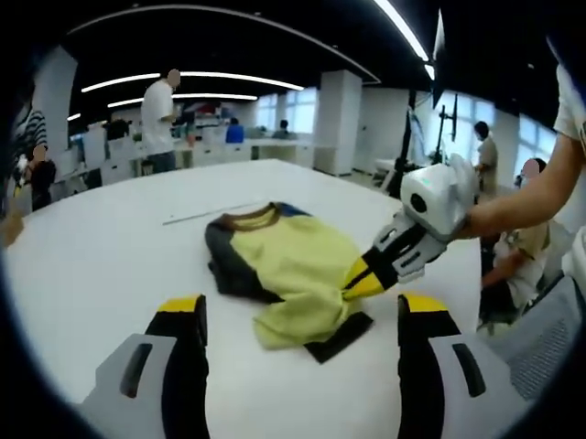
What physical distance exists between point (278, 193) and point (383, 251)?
451 millimetres

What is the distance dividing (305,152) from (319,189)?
2.591 meters

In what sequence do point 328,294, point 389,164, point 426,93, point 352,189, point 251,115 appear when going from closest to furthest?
point 328,294 → point 352,189 → point 389,164 → point 426,93 → point 251,115

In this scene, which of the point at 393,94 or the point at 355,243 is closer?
the point at 355,243

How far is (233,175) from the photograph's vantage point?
0.794 m

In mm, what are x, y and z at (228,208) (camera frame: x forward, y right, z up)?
(479, -187, 20)

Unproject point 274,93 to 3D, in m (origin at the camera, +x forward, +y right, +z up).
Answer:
(5.205, -0.837, 3.843)

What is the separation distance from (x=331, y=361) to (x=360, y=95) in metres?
4.855

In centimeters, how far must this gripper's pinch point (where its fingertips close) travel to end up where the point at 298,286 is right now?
7.3

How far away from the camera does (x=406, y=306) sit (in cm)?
8.7

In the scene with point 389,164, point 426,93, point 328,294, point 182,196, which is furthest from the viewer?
point 426,93

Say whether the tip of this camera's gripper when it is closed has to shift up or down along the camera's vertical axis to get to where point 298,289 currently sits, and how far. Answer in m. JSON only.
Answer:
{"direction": "down", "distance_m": 0.025}

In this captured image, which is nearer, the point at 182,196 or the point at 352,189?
the point at 182,196

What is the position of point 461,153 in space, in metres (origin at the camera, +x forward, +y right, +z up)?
(2.754, 3.245, 1.266)

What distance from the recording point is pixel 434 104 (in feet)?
2.536

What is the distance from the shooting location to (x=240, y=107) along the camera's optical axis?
529.8cm

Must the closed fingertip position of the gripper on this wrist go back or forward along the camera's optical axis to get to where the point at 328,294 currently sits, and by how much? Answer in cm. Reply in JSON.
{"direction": "forward", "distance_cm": 6.6}

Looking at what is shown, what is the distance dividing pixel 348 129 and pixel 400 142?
123.1 cm

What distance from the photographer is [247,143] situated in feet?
8.112

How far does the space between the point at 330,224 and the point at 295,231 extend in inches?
4.22

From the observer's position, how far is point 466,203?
0.137 metres

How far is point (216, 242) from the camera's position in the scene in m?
0.283

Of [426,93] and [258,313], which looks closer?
[258,313]

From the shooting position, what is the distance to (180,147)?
198.3cm

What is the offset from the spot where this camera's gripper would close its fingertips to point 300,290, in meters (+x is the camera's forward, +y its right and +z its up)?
(0.065, 0.002, -0.026)

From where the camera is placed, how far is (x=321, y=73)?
3595 millimetres

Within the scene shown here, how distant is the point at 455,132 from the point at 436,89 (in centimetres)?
79.4
